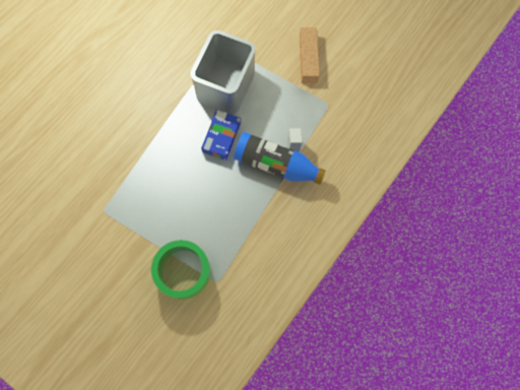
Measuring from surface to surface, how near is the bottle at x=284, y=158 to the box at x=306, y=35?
15.3 cm
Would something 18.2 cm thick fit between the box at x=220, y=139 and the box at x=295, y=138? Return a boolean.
false
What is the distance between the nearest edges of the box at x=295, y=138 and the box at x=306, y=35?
11.9 cm
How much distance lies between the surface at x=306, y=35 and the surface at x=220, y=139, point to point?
28.1 cm
